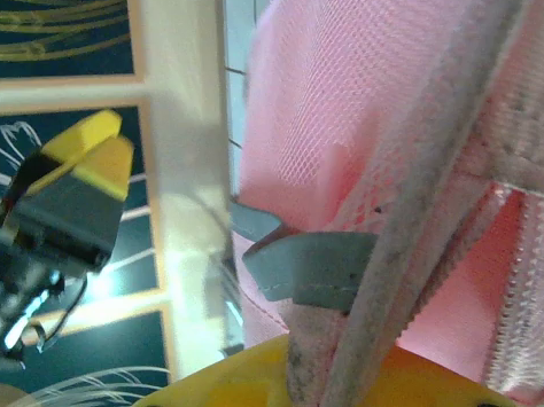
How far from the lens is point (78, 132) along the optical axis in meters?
0.39

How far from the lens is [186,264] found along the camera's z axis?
0.79 meters

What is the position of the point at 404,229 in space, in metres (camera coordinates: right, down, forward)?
(0.019, 0.004, 0.063)

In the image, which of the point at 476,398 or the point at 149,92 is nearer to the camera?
the point at 476,398

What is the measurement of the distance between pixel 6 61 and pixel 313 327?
64.4 centimetres

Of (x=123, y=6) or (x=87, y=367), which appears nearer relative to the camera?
(x=123, y=6)

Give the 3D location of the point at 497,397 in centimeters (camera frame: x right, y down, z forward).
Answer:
(3.2, 2.8, 6.2)

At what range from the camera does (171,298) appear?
798 millimetres

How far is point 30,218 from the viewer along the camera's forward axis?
0.28m

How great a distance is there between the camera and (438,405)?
62 millimetres

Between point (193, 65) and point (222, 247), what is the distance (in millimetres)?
308

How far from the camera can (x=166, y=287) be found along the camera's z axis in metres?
0.79

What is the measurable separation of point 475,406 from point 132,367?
0.84m

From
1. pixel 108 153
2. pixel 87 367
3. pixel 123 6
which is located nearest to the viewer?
pixel 108 153

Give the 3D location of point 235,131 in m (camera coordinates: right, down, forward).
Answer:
(-0.050, -0.101, 0.636)

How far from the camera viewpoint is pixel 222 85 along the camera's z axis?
27.21 inches

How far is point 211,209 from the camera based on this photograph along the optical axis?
767mm

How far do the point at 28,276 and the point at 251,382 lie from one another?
293 mm

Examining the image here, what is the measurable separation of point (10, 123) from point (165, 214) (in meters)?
0.25

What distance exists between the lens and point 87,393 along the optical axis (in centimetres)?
79.3

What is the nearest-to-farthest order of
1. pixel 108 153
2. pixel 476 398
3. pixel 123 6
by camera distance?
pixel 476 398 → pixel 108 153 → pixel 123 6

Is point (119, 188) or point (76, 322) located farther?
point (76, 322)

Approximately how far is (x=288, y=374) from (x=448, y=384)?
0.080ft
